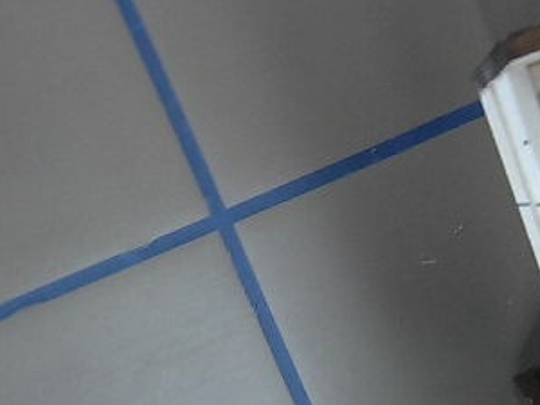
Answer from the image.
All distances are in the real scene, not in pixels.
[INFO] line length pixel (233, 220) to pixel (252, 15): 12.2 cm
[INFO] range pixel (398, 312) to pixel (164, 236): 15.1 cm
[INFO] pixel (164, 236) distance to camera: 51.4 cm
[INFO] measured depth of pixel (407, 323): 50.6 cm
[INFO] distance pixel (92, 90) to pixel (407, 323): 23.7 cm
